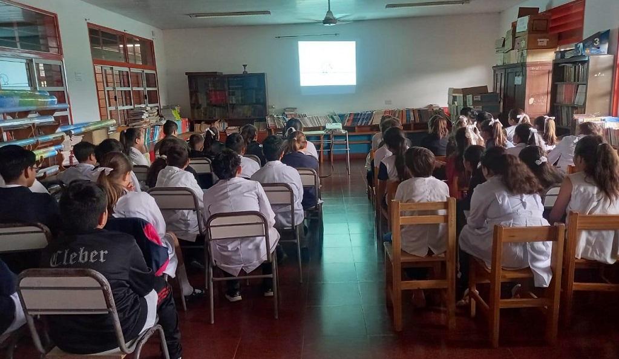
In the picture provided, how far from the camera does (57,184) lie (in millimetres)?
3568

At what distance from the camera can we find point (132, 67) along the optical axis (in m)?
7.84

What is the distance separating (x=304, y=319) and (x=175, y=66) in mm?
8002

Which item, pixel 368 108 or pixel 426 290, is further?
pixel 368 108

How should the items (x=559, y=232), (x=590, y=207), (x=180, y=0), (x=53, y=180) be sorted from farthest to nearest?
(x=180, y=0)
(x=53, y=180)
(x=590, y=207)
(x=559, y=232)

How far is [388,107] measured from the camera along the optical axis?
31.3 feet

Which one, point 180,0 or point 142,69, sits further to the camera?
point 142,69

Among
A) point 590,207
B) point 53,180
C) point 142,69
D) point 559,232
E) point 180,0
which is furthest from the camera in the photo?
point 142,69

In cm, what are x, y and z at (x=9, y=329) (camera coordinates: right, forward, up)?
(-137, 199, -69)

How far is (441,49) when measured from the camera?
30.1 feet

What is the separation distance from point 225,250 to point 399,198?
1171 millimetres

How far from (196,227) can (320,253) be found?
1.15 m

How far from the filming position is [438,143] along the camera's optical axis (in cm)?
511

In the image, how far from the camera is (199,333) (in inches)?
106

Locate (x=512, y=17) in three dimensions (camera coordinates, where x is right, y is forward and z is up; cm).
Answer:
(384, 821, 307)

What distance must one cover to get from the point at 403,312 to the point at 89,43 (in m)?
5.89

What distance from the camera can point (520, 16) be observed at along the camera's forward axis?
7055 mm

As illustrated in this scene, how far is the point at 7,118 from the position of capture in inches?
135

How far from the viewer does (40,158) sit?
3.69 m

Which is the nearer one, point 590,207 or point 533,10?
point 590,207

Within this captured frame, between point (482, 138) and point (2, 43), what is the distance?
519cm

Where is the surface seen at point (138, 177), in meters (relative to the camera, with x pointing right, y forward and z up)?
(-1.72, 4.34, 0.02)

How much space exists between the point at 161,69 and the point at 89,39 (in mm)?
2934
